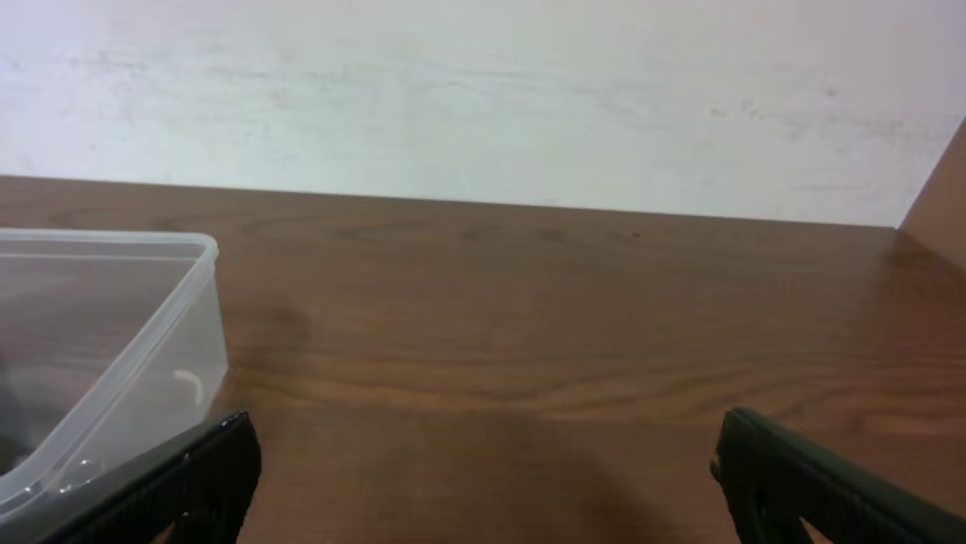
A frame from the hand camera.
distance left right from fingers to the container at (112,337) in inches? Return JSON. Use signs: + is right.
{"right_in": -10.6}
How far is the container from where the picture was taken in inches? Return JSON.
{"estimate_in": 14.0}
